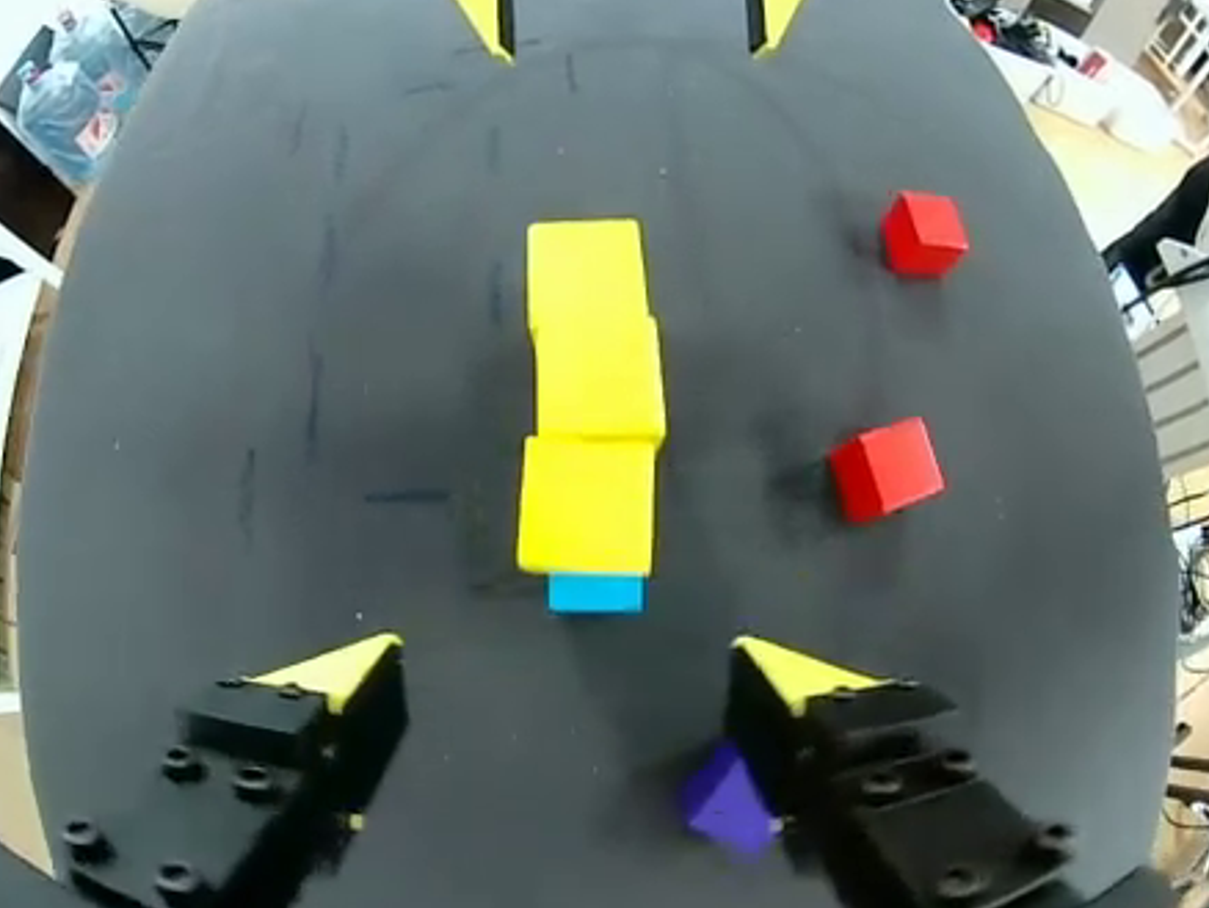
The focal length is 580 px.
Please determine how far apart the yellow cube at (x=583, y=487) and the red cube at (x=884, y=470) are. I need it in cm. 12.6 centimetres
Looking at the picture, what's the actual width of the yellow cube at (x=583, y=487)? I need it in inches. 1.2 inches
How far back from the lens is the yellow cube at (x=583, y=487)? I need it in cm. 13.2 centimetres
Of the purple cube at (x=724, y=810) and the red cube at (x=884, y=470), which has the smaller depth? the purple cube
